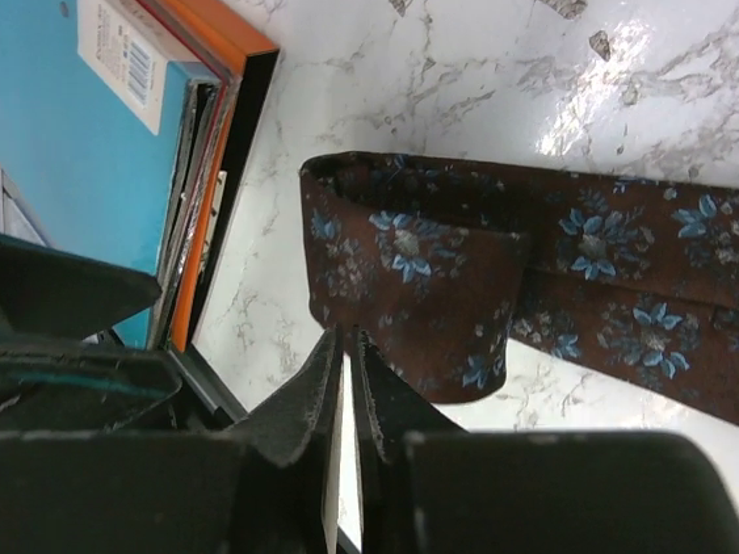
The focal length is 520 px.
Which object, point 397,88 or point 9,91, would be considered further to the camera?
point 9,91

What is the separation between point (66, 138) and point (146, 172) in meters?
0.103

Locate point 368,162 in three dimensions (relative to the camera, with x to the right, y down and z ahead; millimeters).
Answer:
(-1, -48, 214)

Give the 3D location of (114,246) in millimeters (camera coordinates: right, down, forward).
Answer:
(-168, -20, 331)

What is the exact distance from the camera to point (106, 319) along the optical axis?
8.03 inches

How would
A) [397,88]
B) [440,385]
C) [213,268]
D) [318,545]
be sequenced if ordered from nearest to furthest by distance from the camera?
[318,545]
[440,385]
[397,88]
[213,268]

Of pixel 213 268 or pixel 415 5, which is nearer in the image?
pixel 415 5

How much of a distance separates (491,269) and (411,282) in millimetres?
23

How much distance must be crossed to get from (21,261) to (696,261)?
228mm

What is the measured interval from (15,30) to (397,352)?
1.101ft

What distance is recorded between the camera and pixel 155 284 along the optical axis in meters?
0.211

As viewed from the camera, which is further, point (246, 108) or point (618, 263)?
point (246, 108)

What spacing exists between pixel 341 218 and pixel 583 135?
0.282 feet

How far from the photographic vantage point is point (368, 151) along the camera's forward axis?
0.228 m

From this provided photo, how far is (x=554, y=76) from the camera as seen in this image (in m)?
0.172

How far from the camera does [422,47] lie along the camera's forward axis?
0.197 meters

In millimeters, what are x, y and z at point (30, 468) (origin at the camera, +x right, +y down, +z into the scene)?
(-22, 12, 32)

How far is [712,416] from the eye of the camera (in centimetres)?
17.0

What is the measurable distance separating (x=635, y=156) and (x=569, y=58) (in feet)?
0.127

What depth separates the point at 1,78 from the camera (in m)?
0.364

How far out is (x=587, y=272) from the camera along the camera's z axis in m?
0.176

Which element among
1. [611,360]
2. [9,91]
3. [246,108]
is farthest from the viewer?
[9,91]

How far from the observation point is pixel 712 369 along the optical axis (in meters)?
0.165
